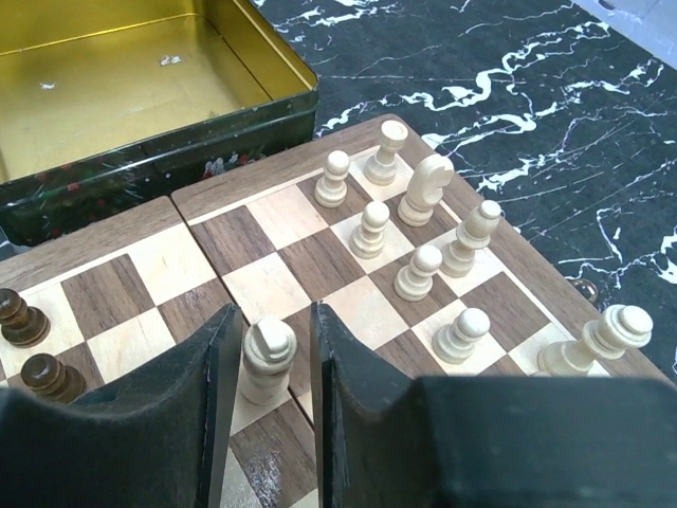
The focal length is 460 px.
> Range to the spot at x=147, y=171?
Around 8.1 in.
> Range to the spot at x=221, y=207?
Around 8.5 in.
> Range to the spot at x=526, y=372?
Around 7.8 in.
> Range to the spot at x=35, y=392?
Around 5.5 in.
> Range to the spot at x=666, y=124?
Around 14.1 in.
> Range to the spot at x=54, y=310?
Around 6.9 in.
